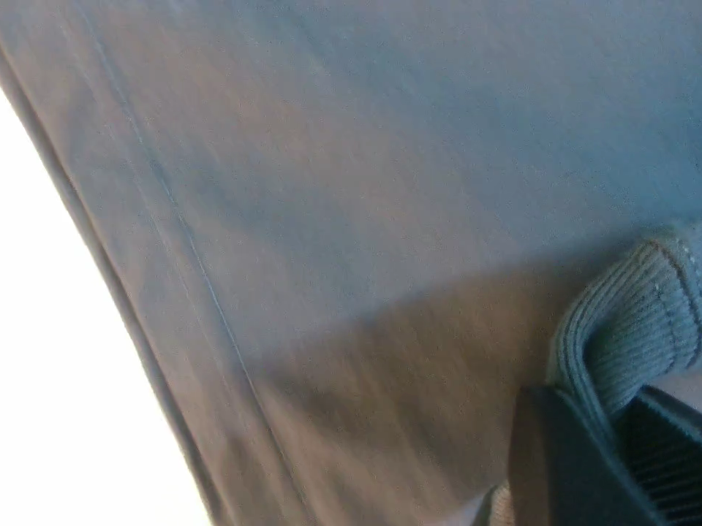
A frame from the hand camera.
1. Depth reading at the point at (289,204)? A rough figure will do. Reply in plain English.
From the viewpoint of this photo, the point at (289,204) is 172 millimetres away.
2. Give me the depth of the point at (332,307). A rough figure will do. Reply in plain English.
From the viewpoint of this photo, the point at (332,307) is 173 millimetres away.
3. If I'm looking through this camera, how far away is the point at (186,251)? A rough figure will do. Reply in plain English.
The range from the camera to the point at (186,251) is 169 millimetres.
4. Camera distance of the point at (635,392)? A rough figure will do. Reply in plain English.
The point at (635,392) is at a depth of 114 millimetres.
